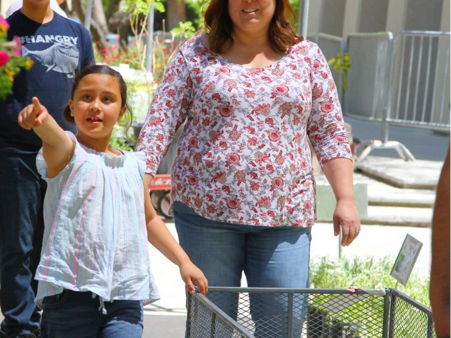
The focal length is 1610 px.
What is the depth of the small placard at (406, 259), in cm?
750.0
